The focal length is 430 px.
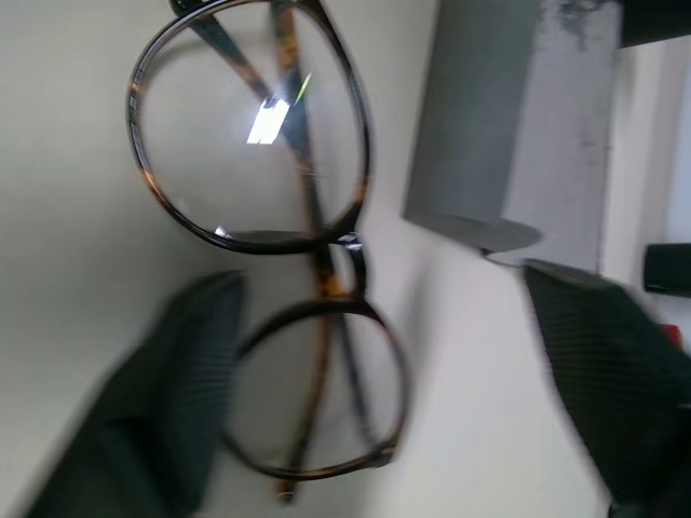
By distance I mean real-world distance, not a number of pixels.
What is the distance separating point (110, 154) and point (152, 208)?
1.3 centimetres

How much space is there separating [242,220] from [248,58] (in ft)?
0.129

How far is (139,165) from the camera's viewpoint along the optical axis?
8.6 cm

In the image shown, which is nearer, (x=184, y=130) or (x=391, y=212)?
(x=184, y=130)

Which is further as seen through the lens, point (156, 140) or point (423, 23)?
point (423, 23)

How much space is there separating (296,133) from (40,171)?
5.9 centimetres

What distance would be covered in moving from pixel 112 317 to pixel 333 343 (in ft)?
0.197

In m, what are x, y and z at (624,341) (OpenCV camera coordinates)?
(0.044, 0.013, 0.065)

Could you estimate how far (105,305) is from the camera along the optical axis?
0.270 feet

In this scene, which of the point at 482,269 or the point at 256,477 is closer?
the point at 256,477

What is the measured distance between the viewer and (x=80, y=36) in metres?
0.078

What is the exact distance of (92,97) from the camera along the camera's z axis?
80 mm

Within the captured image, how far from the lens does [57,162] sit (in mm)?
77

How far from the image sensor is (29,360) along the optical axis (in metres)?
0.074

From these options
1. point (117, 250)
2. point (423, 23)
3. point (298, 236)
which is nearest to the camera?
point (117, 250)

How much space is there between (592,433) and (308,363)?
0.224 feet

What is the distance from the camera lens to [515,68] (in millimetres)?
131

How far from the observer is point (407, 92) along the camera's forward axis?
146mm

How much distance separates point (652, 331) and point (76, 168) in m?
0.102

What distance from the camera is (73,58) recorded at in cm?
7.8

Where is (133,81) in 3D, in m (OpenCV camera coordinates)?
(-0.041, -0.035, 0.084)

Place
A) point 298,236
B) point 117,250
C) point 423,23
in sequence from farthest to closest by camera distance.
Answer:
point 423,23 > point 298,236 > point 117,250

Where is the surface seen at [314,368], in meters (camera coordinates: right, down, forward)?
(-0.007, 0.031, 0.119)
